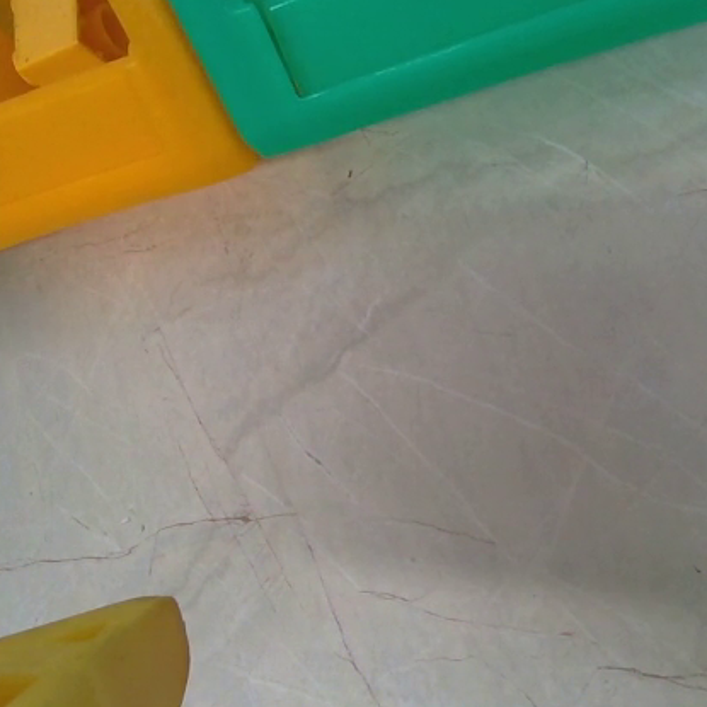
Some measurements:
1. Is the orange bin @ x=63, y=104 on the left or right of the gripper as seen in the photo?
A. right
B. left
B.
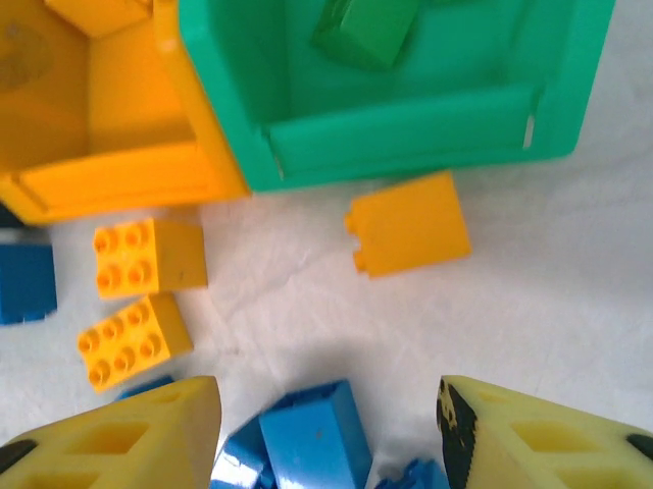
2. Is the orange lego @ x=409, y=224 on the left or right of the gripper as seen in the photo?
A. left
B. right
B.
